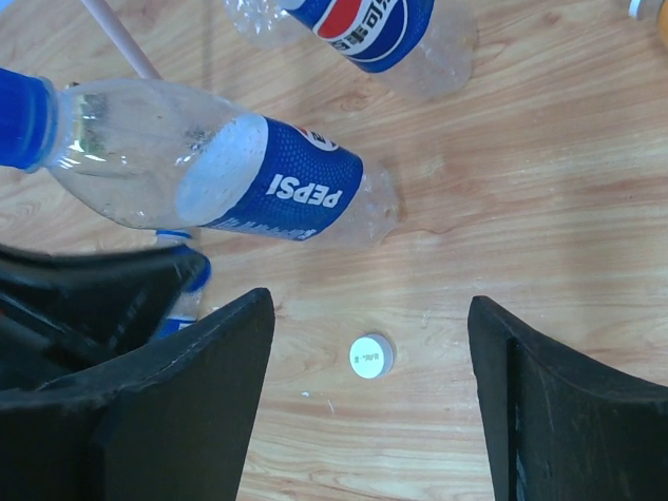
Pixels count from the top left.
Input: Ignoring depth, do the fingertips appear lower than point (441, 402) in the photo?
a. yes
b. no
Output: b
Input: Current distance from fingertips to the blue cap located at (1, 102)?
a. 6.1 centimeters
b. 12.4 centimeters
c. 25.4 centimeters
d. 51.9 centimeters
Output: b
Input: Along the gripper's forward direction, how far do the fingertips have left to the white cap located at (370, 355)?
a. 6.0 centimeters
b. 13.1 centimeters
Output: a
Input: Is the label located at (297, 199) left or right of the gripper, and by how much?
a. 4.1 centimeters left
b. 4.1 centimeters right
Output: a
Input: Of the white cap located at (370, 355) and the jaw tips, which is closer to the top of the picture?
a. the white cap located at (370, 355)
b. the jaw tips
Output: b
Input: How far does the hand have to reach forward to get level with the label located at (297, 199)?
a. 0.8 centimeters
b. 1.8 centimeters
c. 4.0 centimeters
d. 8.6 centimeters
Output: d
